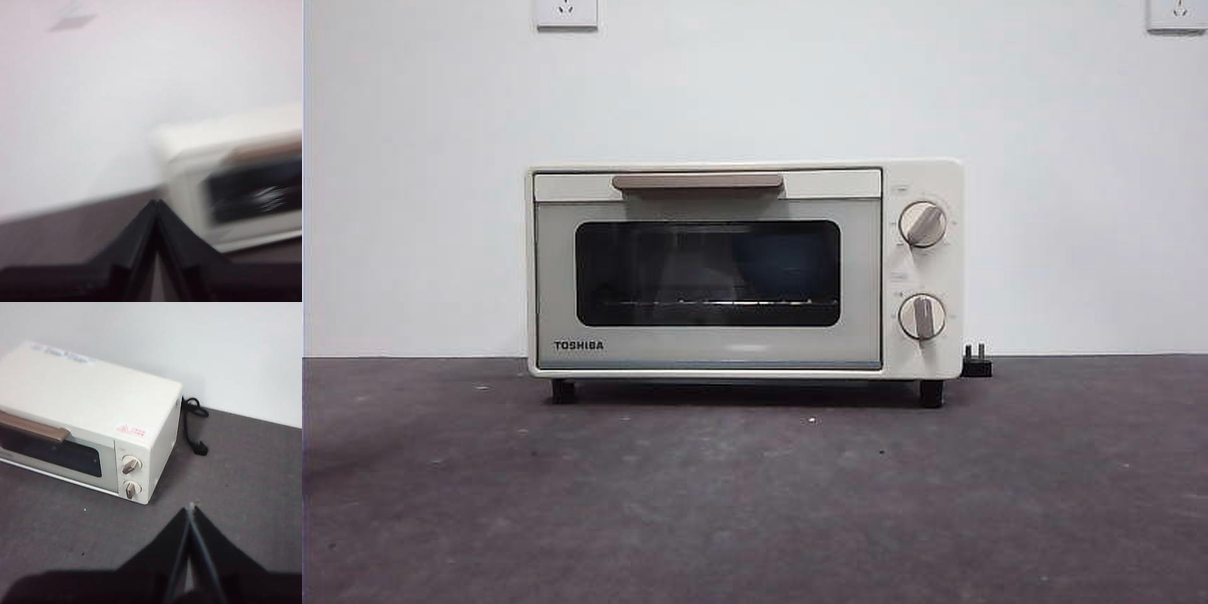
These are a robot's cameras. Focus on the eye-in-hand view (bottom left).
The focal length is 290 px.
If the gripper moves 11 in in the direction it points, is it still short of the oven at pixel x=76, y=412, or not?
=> Yes
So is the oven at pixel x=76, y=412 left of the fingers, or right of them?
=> Left
